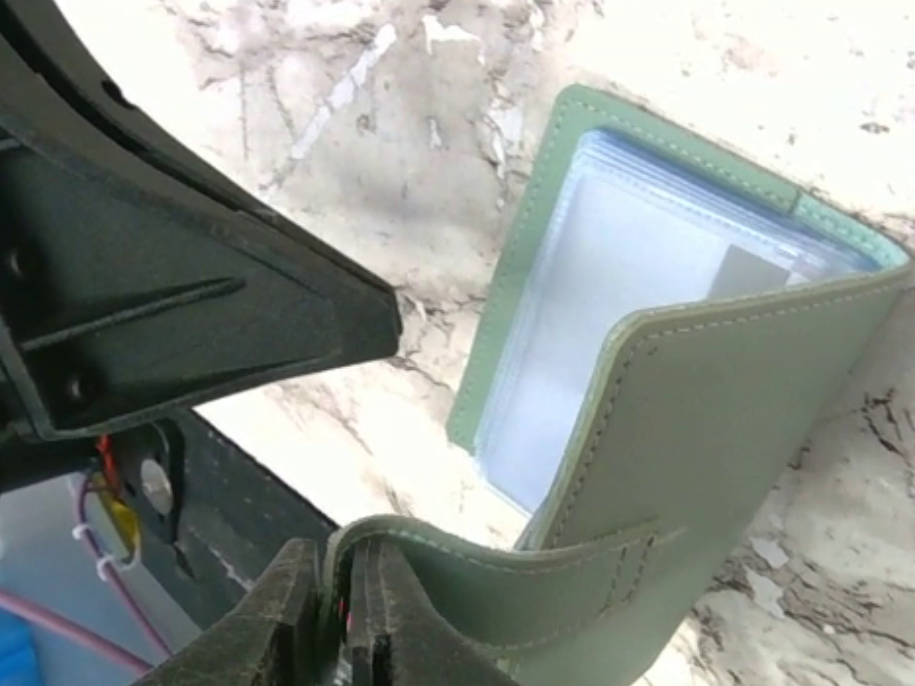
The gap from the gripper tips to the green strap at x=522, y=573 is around 3.1 centimeters.
